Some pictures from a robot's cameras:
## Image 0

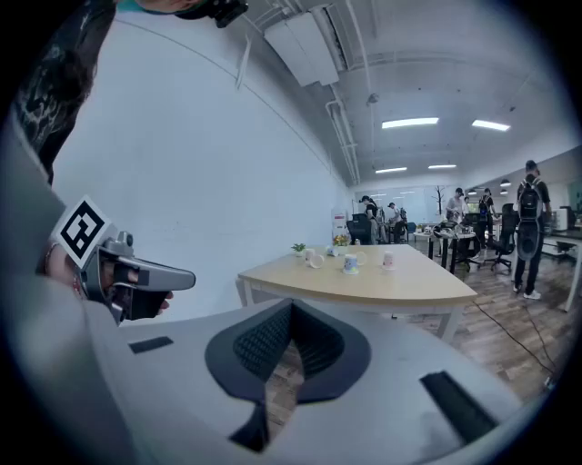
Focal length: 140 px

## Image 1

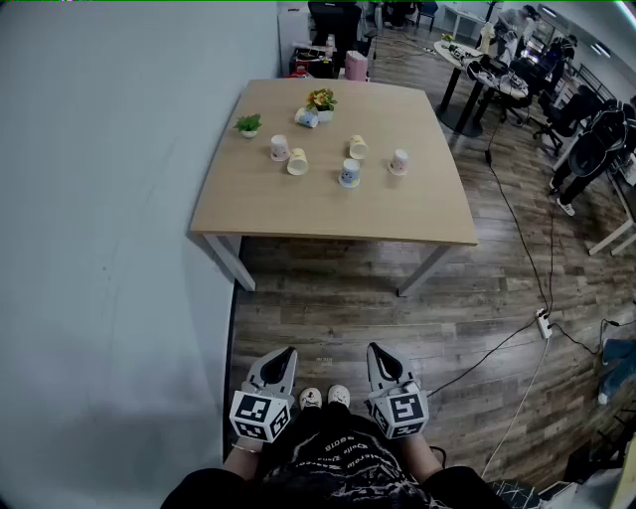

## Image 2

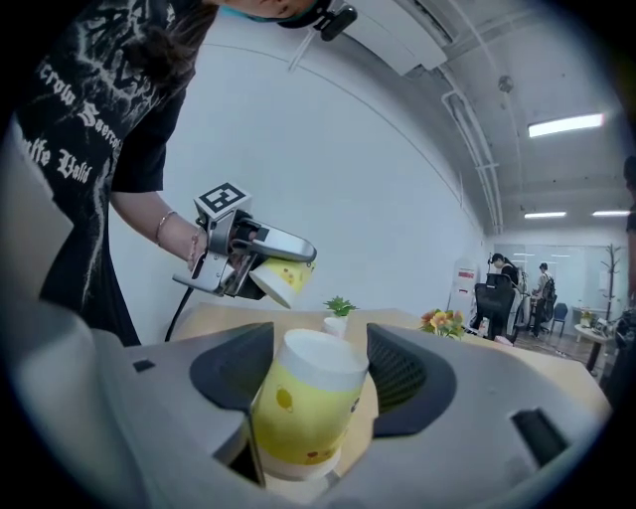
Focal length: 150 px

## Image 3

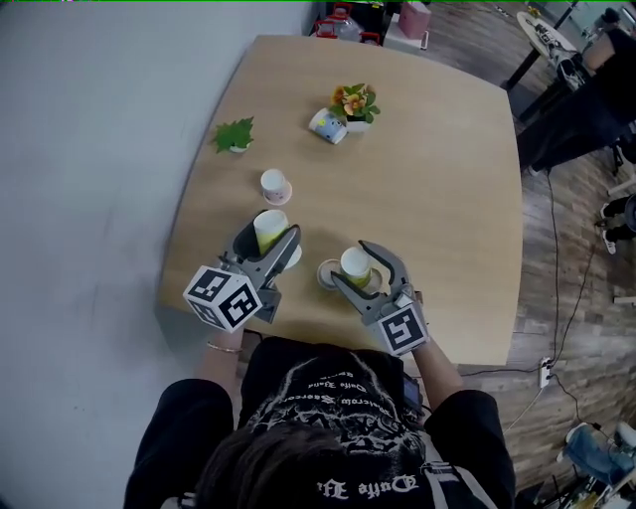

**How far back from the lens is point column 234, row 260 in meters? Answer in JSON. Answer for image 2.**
{"answer_m": 0.19}

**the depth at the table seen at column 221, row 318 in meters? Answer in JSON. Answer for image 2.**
{"answer_m": 0.37}

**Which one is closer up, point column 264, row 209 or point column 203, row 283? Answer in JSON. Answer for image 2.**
{"answer": "point column 203, row 283"}

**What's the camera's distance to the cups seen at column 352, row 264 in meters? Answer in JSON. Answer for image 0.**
{"answer_m": 0.60}

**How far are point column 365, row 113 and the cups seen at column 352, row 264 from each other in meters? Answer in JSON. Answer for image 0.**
{"answer_m": 3.87}

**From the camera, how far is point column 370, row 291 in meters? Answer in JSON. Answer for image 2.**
{"answer_m": 0.81}

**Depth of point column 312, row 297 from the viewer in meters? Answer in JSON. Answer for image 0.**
{"answer_m": 0.49}

